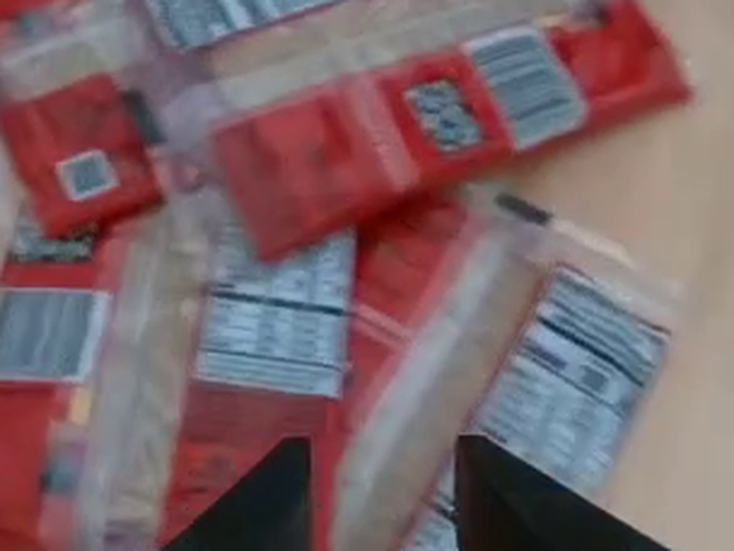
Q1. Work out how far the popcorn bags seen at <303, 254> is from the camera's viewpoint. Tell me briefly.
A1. I'd say 22.7 centimeters.

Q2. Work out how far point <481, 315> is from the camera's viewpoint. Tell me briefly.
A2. I'd say 23.0 centimeters.

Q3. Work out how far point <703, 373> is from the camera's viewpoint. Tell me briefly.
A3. I'd say 23.8 centimeters.

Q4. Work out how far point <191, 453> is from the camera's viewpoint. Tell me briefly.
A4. I'd say 19.5 centimeters.

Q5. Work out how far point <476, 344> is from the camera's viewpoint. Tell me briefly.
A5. I'd say 22.5 centimeters.

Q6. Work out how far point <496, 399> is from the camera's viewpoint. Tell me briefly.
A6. I'd say 21.9 centimeters.

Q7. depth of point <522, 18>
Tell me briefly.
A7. Estimated at 26.6 centimeters.

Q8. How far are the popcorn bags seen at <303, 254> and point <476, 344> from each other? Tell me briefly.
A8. Roughly 5.6 centimeters.

